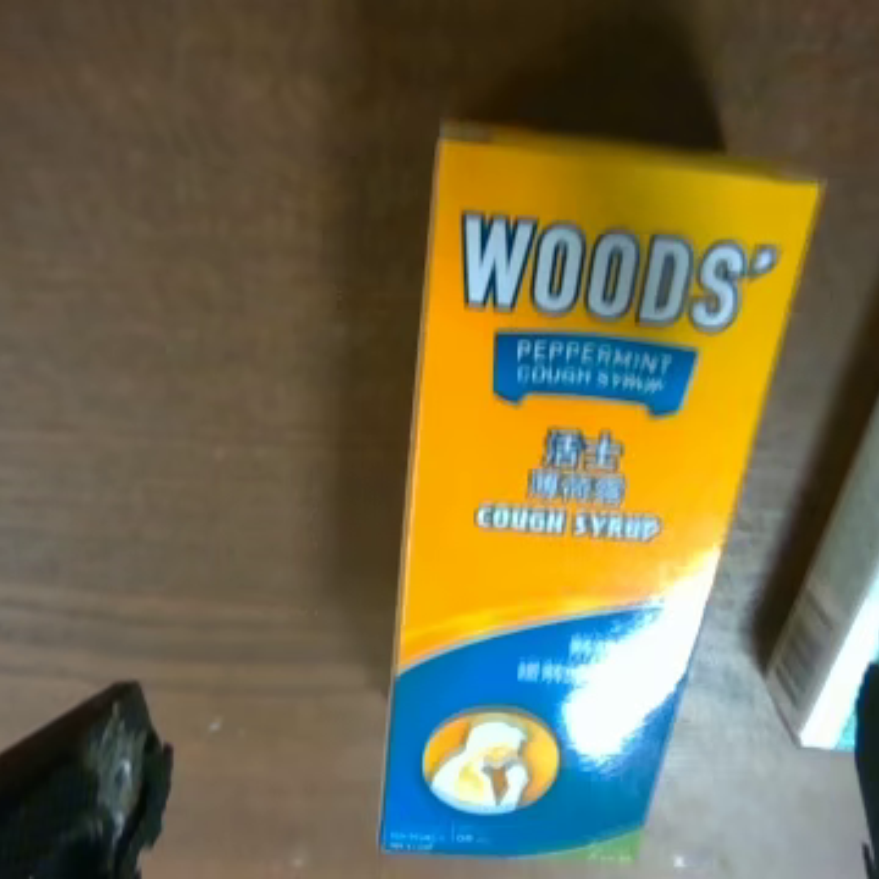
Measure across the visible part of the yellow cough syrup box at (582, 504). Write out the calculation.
Real size ≈ 5.5 cm
Opposite edges: (407, 486), (728, 520)
Apparent size = √((728 - 407)² + (520 - 486)²) = 323 px
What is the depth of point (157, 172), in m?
0.151
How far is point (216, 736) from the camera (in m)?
0.206
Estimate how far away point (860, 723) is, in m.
0.092
